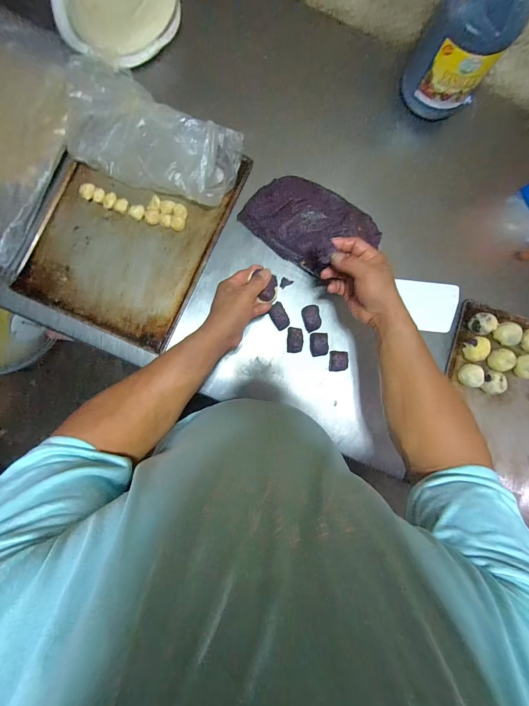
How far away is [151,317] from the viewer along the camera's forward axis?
603 millimetres

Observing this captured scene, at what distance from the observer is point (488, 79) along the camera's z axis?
0.65 meters

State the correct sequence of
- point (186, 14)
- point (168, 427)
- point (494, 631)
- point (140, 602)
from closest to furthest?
point (140, 602) < point (494, 631) < point (168, 427) < point (186, 14)

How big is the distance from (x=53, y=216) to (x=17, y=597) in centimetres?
67.4

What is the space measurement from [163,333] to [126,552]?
1.547ft

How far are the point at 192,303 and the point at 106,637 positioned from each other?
0.54 metres

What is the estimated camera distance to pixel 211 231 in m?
0.62

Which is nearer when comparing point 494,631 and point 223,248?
point 494,631

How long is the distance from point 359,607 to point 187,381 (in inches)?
11.67

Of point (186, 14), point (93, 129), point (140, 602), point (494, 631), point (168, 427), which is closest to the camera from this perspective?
point (140, 602)

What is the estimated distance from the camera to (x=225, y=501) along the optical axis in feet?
0.76

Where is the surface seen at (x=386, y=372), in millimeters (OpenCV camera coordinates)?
(174, 27, 427)

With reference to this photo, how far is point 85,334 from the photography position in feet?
1.95

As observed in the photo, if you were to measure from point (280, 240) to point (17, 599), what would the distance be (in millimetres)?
570

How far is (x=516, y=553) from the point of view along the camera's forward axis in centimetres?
24.7

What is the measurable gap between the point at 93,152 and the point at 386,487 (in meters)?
0.84

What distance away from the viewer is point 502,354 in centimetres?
62.3

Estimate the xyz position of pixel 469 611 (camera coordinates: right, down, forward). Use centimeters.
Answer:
(12.4, 15.6, 18.1)

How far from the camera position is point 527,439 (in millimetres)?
641

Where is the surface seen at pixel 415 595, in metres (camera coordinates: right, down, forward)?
(0.092, 0.148, 0.183)

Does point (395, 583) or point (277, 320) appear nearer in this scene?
point (395, 583)

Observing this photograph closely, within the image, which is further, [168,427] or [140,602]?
[168,427]

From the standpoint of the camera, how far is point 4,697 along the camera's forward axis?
118 millimetres
